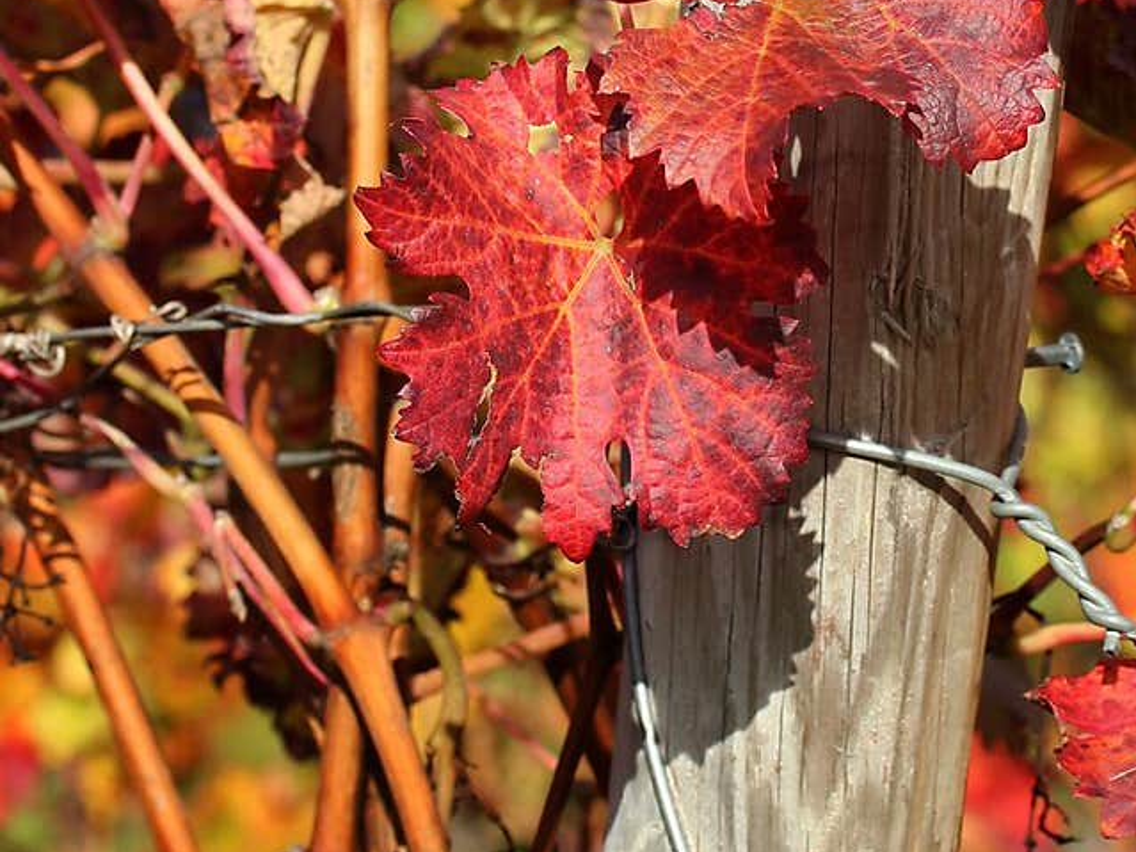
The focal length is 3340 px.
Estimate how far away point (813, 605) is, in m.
0.904
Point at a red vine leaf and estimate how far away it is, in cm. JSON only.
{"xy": [591, 317], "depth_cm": 85.7}
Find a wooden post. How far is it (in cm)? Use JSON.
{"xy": [827, 662], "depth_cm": 90.7}
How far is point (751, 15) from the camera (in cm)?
81.6
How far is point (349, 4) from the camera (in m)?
1.029
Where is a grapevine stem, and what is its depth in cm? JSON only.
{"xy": [178, 143], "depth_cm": 100.4}
